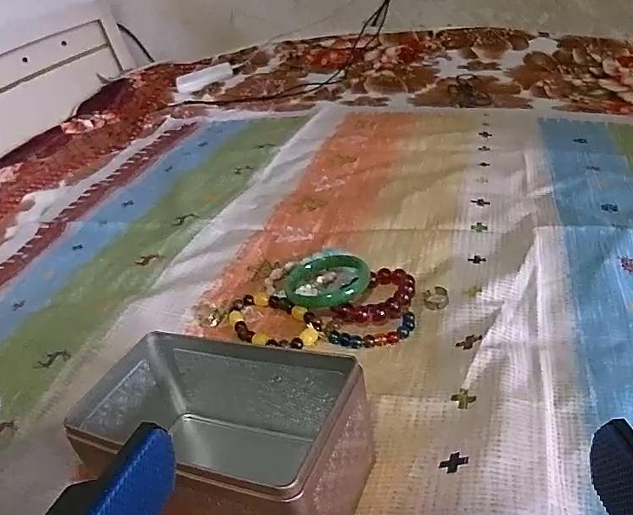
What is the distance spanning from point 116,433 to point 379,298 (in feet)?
0.779

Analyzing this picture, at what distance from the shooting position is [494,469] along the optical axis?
0.808 feet

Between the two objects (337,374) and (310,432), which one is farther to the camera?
(310,432)

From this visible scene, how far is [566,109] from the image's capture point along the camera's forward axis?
808mm

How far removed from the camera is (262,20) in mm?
1245

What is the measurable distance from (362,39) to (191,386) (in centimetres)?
104.6

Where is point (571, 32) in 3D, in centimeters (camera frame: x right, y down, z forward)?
(54.9, -51.5, 99.2)

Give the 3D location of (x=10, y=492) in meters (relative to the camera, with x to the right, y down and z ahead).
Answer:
(-0.211, 0.150, 0.282)

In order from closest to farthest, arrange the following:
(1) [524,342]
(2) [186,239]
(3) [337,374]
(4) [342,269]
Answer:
(3) [337,374], (1) [524,342], (4) [342,269], (2) [186,239]

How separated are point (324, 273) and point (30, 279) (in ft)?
1.160

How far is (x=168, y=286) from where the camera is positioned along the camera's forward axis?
48.4cm

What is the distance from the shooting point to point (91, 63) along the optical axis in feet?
4.228

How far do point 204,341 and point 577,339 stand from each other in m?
0.258

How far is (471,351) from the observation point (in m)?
0.347

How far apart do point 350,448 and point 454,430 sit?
0.253ft

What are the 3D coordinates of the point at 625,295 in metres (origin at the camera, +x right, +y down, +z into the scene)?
(0.249, 0.029, 0.370)

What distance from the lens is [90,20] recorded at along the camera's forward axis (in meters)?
1.290

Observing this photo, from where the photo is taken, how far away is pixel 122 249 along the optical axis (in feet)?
1.867

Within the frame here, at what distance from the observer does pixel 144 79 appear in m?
1.244

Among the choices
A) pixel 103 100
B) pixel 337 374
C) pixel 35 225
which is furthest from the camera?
pixel 103 100

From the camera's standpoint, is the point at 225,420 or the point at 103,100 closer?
the point at 225,420

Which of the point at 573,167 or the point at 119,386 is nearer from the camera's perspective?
the point at 119,386

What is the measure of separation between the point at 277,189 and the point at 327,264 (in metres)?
0.211
